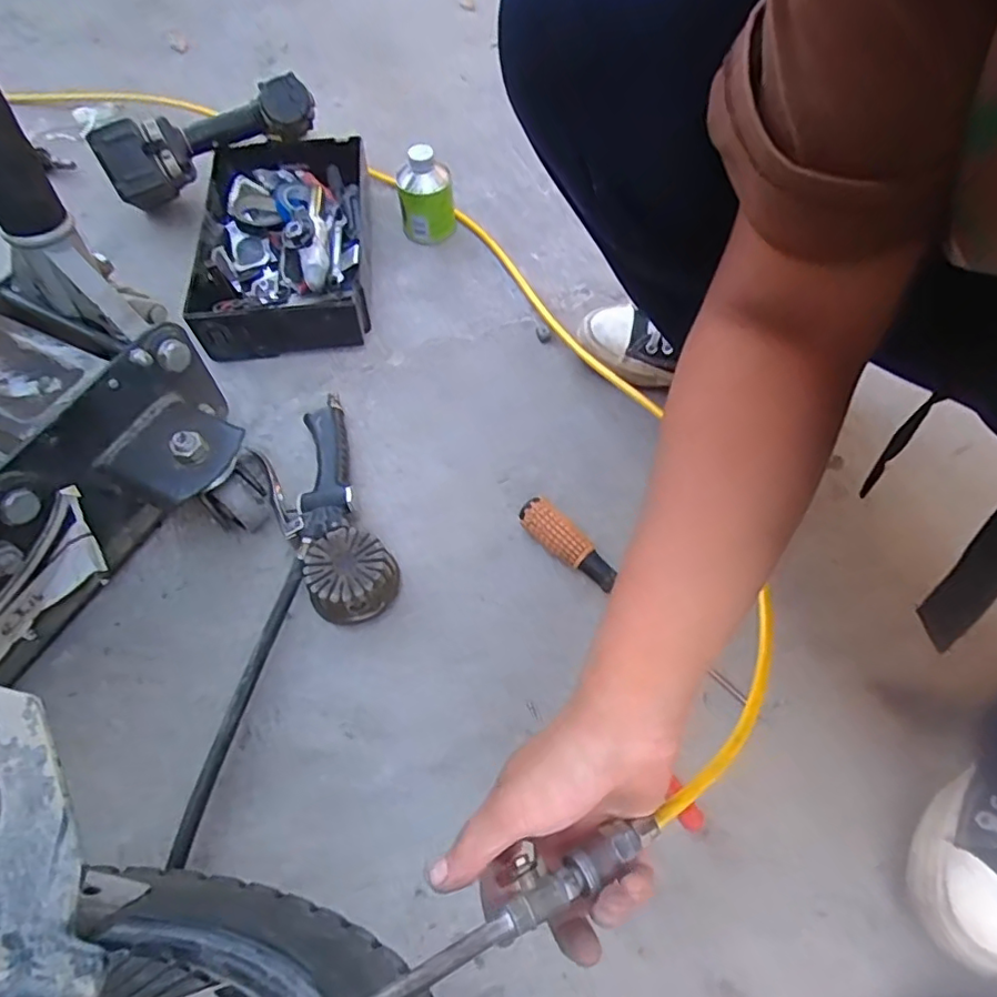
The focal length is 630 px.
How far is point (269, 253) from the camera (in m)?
0.674
